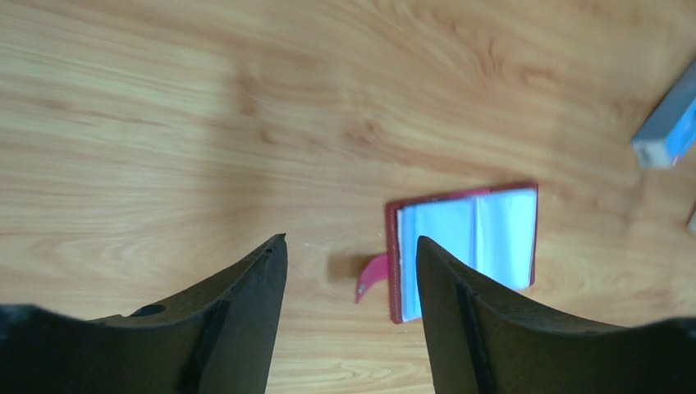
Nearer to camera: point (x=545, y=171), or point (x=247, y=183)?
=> Point (x=247, y=183) sits closer.
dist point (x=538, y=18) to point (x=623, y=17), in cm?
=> About 11.6 centimetres apart.
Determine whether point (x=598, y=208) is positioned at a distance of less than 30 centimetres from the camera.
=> no
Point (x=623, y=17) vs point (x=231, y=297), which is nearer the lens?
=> It's point (x=231, y=297).
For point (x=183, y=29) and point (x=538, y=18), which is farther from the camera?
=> I think point (x=538, y=18).
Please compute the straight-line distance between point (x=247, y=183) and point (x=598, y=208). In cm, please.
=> About 36.4 centimetres apart.
